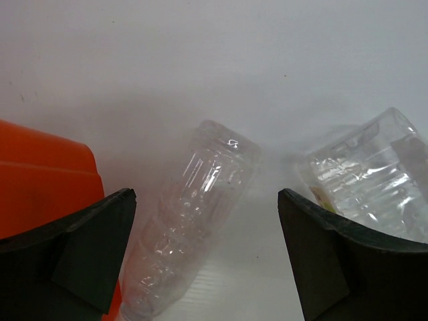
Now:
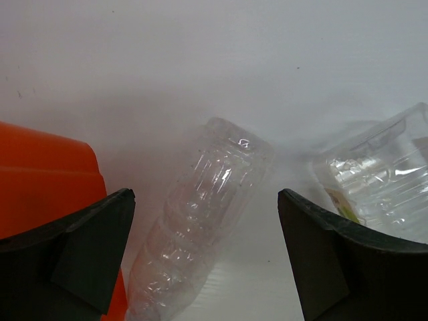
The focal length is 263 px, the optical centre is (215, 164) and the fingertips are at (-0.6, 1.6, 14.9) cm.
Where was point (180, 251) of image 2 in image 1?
[173, 245]
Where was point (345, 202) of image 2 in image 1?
[325, 198]
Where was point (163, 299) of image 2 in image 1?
[156, 292]
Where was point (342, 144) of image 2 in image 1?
[325, 146]
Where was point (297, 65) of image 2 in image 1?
[284, 73]
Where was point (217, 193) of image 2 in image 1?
[208, 190]
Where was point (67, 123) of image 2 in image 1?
[67, 126]
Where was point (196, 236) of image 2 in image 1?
[188, 231]
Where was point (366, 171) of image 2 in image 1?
[344, 169]
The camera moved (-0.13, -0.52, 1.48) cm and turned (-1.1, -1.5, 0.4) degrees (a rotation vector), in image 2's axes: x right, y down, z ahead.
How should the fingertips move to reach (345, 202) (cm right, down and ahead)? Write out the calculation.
Match in image 1: (325, 198)
Lens distortion: small
Without the rotation = (325, 198) rotated by (1.1, 1.5, -0.4) degrees = (333, 192)
Shift in x = 333 - 345 = -12 px
Pixels from centre = 333 - 215 = 118 px
Depth = (focal length * move right - pixels from centre * move ahead) / shift = (263 * (-0.13) - 118 * 1.48) / (-12) = (-34.19 - 174.64) / (-12) = -208.83 / (-12) = 17.4 cm
Right of the camera = (x - centre x) * depth / focal length = (345 - 215) * 17.4 / 263 = 8.6 cm
Down from the camera = (y - centre y) * depth / focal length = (202 - 164) * 17.4 / 263 = 2.5 cm
Offset = (right, down, depth) - fingertips = (8.6, 2.5, 17.4) - (-0.6, 1.6, 14.9) = (9.2, 0.9, 2.5) cm
Between the fingers? no
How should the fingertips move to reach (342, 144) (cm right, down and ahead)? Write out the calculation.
Match in image 1: (325, 146)
Lens distortion: small
Without the rotation = (325, 146) rotated by (1.1, 1.5, -0.4) degrees = (333, 140)
Shift in x = 333 - 342 = -9 px, too small to triangulate
Estimated depth: about 23.5 cm
Right of the camera: about 11.5 cm
Down from the camera: about -1.8 cm
Offset = (right, down, depth) - fingertips = (11.5, -1.8, 23.5) - (-0.6, 1.6, 14.9) = (12.1, -3.4, 8.6) cm
Between the fingers? no
